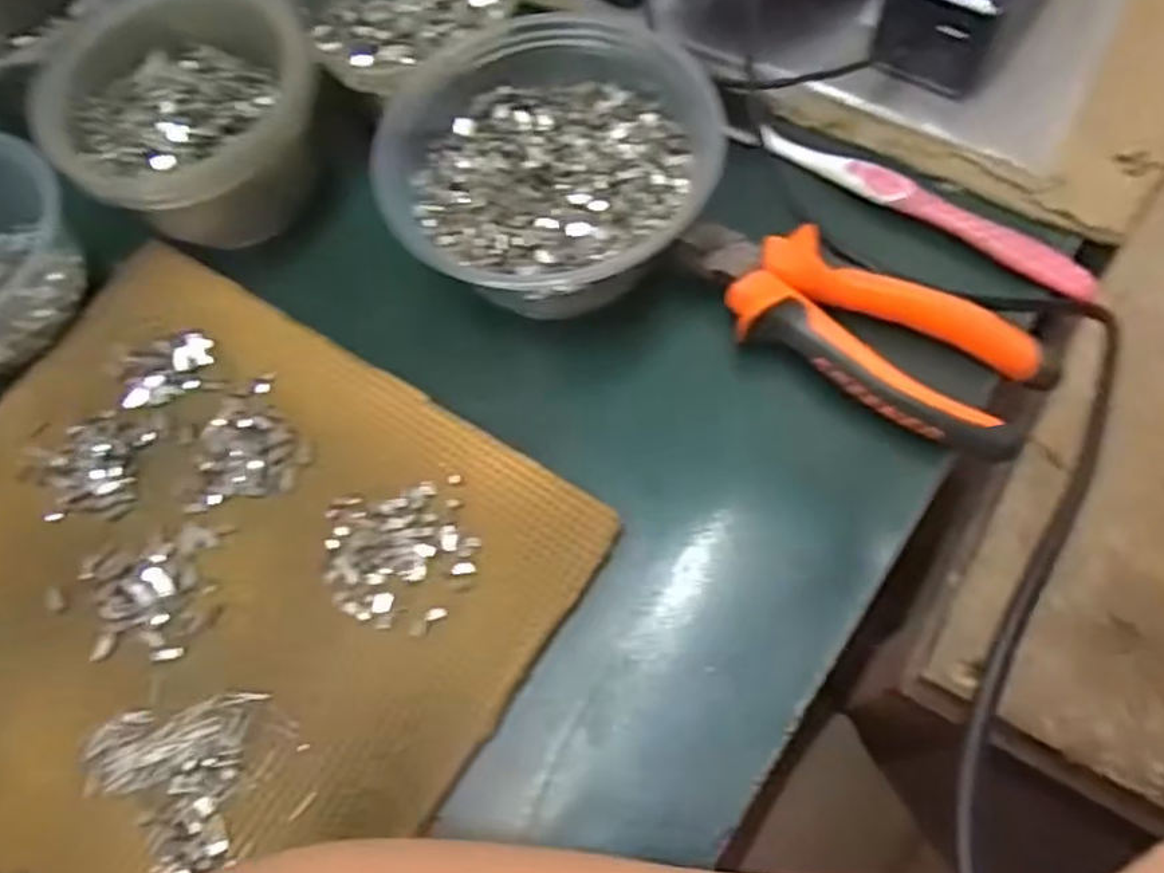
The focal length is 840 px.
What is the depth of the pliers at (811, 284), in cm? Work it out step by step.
Edge pixels: (680, 239), (1031, 413)
Actual size across the view ≈ 15.7 cm
Size in pixels = √((1031 − 680)² + (413 − 239)²) = 392 px
Depth = focal length × actual size ÷ size in pixels = 840 × 15.7 ÷ 392 = 33.6 cm
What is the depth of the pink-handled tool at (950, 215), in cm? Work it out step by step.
Edge pixels: (761, 126), (1100, 292)
Actual size across the view ≈ 16.3 cm
Size in pixels = √((1100 − 761)² + (292 − 126)²) = 377 px
Depth = focal length × actual size ÷ size in pixels = 840 × 16.3 ÷ 377 = 36.3 cm
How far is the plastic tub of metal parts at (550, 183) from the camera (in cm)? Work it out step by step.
Edge pixels: (370, 163), (725, 163)
Actual size across the view ≈ 15.1 cm
Size in pixels = 725 − 370 = 355 px
Depth = focal length × actual size ÷ size in pixels = 840 × 15.1 ÷ 355 = 35.7 cm
